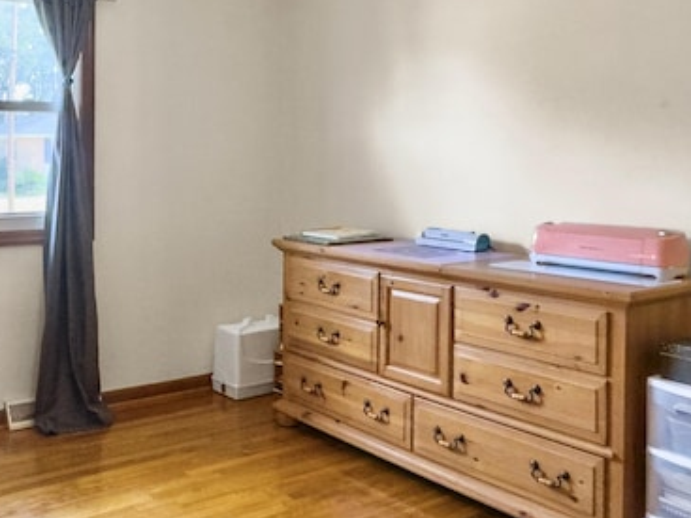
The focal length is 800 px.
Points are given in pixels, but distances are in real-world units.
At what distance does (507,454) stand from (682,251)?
900 mm

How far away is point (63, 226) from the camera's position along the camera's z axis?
12.1 ft

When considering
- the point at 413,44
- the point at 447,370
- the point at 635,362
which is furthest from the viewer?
the point at 413,44

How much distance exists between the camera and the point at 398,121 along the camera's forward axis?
390 cm

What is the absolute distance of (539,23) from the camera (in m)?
3.26

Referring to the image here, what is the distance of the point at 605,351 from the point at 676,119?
90 centimetres

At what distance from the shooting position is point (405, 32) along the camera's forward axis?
381 cm

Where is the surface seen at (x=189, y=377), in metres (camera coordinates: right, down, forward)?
(-0.86, 0.64, 4.36)

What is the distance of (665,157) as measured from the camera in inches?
115

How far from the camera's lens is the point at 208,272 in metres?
4.38

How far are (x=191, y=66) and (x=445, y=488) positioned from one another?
245cm

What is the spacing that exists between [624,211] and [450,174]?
2.81 feet

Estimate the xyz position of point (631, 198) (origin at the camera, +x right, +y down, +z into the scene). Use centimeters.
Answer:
(104, -23, 302)

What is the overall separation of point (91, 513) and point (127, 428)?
893 millimetres

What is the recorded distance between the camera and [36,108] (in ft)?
12.1

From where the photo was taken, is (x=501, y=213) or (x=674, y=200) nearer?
(x=674, y=200)

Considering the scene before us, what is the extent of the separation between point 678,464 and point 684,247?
71 cm

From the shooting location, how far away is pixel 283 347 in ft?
12.7

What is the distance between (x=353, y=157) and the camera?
164 inches

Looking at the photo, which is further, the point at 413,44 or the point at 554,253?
the point at 413,44

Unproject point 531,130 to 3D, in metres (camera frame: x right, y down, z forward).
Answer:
(0.76, -0.53, 3.33)

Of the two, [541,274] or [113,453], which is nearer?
[541,274]

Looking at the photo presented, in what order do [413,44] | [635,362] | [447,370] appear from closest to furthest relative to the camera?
[635,362], [447,370], [413,44]
